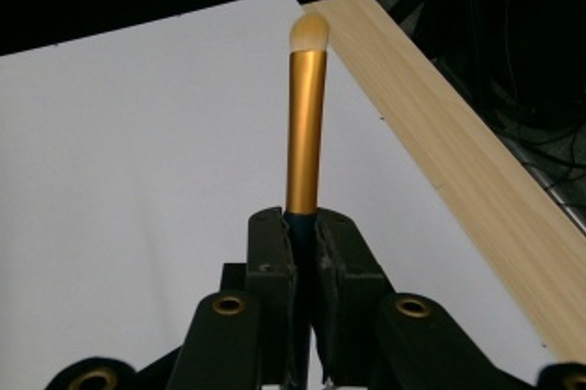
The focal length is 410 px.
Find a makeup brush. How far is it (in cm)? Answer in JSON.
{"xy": [310, 27], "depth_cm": 8.6}
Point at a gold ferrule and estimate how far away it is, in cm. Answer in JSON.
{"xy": [308, 60], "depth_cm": 8.6}
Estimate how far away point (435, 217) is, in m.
0.297
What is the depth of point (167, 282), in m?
0.271
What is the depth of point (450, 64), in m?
1.326
